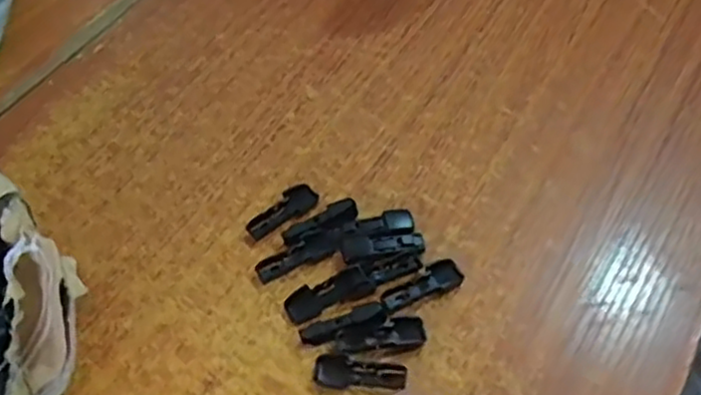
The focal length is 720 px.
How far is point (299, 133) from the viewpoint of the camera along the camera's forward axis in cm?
52.3

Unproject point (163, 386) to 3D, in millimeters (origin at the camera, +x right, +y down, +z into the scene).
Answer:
(-106, 107, 411)

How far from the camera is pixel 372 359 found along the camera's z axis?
0.411m

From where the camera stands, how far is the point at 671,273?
43.4 cm

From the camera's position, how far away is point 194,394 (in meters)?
0.407

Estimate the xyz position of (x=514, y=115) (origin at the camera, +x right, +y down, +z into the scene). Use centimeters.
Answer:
(11.8, -5.9, 51.9)

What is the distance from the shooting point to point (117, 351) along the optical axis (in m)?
0.425

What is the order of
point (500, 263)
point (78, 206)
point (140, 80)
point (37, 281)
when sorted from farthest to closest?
point (140, 80)
point (78, 206)
point (500, 263)
point (37, 281)

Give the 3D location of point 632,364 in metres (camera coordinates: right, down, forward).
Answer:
(0.158, 0.093, 0.404)

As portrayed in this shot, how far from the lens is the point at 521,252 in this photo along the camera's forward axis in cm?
44.9

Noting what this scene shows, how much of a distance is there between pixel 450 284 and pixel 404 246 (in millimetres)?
37

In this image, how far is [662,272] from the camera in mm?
436

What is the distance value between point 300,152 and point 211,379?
0.174 metres

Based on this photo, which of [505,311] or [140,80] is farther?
[140,80]

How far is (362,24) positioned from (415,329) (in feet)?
0.921

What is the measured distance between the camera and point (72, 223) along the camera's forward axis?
48.4cm

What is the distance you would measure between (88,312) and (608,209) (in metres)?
0.336

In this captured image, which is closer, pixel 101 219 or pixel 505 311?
pixel 505 311

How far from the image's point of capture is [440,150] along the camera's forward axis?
0.506 meters

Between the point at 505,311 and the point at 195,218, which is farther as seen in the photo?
the point at 195,218

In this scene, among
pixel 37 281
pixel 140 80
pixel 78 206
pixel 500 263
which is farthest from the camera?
pixel 140 80

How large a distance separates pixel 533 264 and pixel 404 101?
162 millimetres

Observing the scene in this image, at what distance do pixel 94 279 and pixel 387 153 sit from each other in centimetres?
21.2
